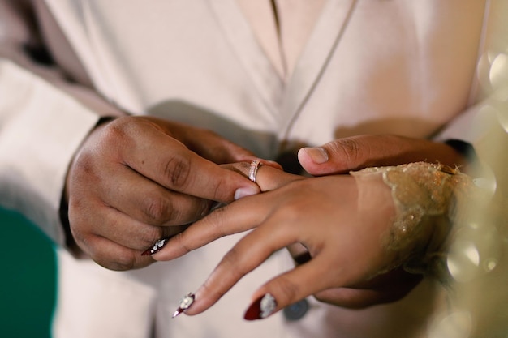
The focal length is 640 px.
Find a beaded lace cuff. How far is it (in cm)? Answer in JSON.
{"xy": [420, 211], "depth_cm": 39.1}
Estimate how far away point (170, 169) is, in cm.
43.5
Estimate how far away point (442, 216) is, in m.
0.39
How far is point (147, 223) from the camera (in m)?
0.45
